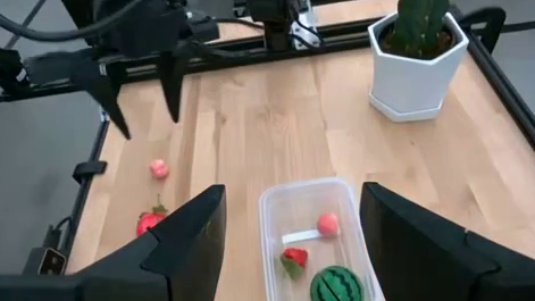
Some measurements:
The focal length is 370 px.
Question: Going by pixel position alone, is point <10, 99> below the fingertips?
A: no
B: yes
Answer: A

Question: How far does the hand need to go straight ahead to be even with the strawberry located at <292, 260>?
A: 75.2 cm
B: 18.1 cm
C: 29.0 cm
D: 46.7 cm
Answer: C

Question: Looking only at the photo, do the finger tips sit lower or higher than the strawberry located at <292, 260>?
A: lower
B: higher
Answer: B

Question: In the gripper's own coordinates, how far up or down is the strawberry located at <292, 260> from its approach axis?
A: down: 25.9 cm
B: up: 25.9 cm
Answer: A

